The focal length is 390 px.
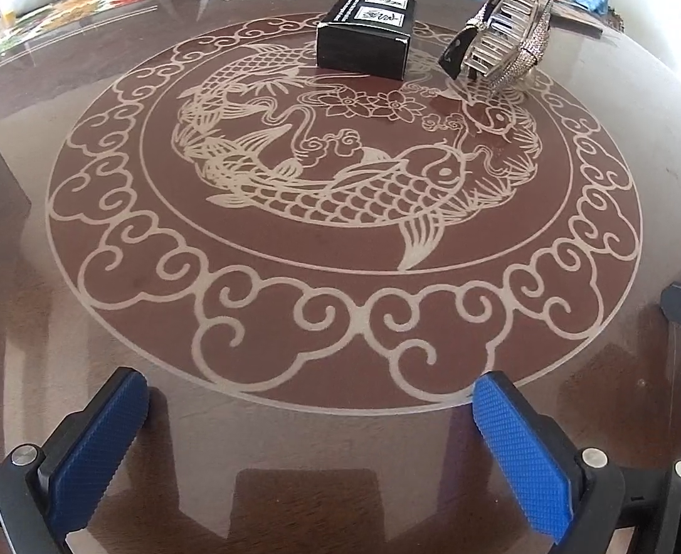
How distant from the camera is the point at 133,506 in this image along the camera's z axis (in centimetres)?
8.9

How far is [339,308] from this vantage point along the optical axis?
0.433 feet

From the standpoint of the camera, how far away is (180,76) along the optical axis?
8.56 inches

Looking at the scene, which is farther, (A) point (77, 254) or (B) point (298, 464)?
(A) point (77, 254)

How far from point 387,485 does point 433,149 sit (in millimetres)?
154

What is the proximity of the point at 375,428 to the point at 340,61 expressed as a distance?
21.3 centimetres

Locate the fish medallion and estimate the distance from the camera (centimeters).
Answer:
[343,199], 16.0 centimeters

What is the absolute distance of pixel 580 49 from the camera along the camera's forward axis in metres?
0.334

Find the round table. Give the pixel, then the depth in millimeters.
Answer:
(5, 318), 115 millimeters

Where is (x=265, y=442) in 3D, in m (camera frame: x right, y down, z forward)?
(-0.021, 0.049, 0.105)

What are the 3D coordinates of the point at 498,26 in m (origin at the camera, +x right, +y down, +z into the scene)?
(0.106, -0.159, 0.196)

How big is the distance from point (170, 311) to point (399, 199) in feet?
0.339

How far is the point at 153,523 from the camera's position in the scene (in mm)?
87

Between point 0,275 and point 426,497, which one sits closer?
point 426,497

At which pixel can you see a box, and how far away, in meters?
[367,32], 0.196 meters

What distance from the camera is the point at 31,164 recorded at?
16.6 centimetres

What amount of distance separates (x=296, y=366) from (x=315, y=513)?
4.7 cm

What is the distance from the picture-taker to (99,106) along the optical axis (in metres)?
0.198

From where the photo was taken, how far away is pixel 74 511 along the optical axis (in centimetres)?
5.7

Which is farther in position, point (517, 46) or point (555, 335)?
point (517, 46)
